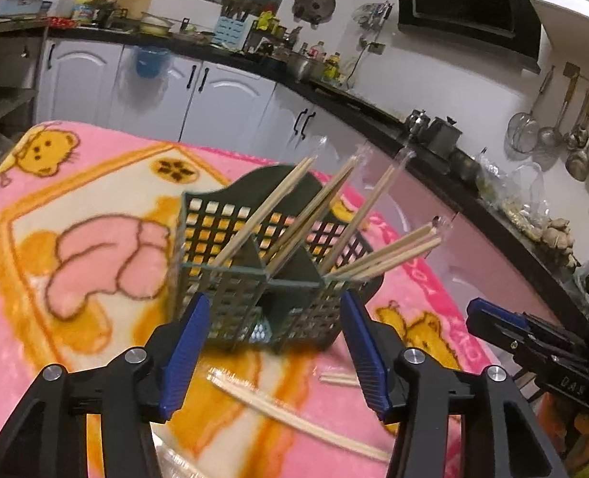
Tell me which of the spot at (105,422) and the pink blanket at (30,307) sits nearer to the lens. Use a full sentence. Answer: Looking at the spot at (105,422) and the pink blanket at (30,307), the camera sits closer to the spot at (105,422).
How far is the spot at (237,225) from where the picture was taken? [millimeters] Use a full sentence. Answer: The depth at the spot at (237,225) is 262mm.
Depth estimate for the utensil basket at (265,278), please. [millimeters] Use a full sentence. Answer: The depth at the utensil basket at (265,278) is 209mm.
The spot at (436,443) — depth? [millimeters] Use a full sentence. Answer: Seen from the camera, the spot at (436,443) lies at a depth of 46mm.
Order the spot at (159,401) and the spot at (235,89) by distance to the camera: which is closest? Use a full sentence. Answer: Between the spot at (159,401) and the spot at (235,89), the one that comes first in depth is the spot at (159,401).
When you look at this picture and think about how far things are from the camera, which would you say is nearer, the spot at (230,139) or the spot at (226,399)? Use a full sentence. Answer: Looking at the spot at (230,139) and the spot at (226,399), what sits nearer the lens is the spot at (226,399).
Give an estimate of the distance between the utensil basket at (265,278) and the pink blanket at (30,307). [millimeters] Reply in plain English. Answer: Straight-line distance, the utensil basket at (265,278) to the pink blanket at (30,307): 223mm.
